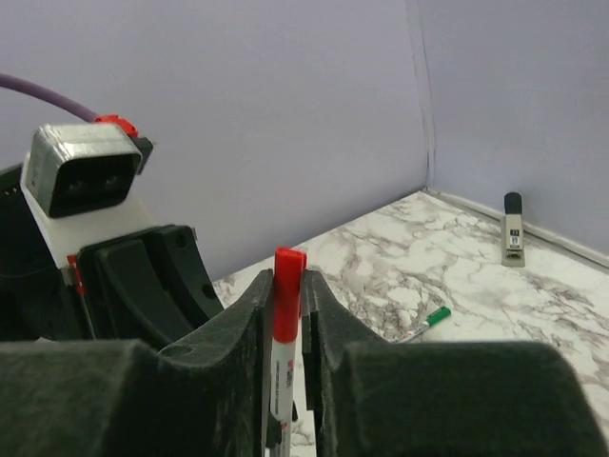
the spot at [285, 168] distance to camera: 0.741 metres
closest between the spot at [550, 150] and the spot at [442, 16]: the spot at [550, 150]
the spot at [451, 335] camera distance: 0.504 metres
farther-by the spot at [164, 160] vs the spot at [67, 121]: 0.085 metres
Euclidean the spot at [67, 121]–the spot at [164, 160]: 0.149 metres
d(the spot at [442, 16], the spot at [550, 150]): 0.313 metres
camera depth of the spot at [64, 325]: 0.220 metres
